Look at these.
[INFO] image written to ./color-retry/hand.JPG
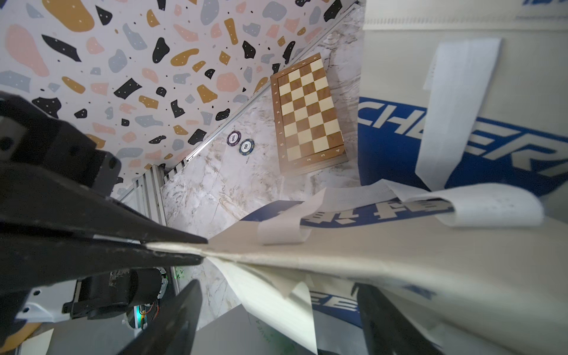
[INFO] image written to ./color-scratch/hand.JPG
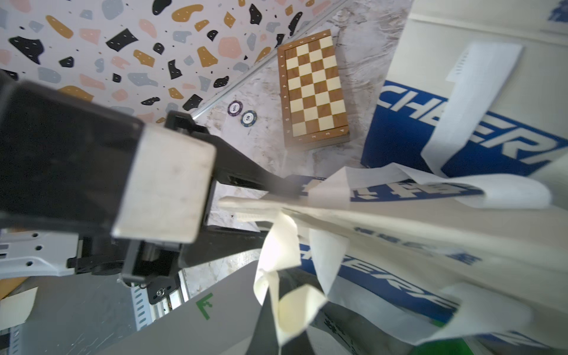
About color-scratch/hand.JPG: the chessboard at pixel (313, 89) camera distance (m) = 0.39
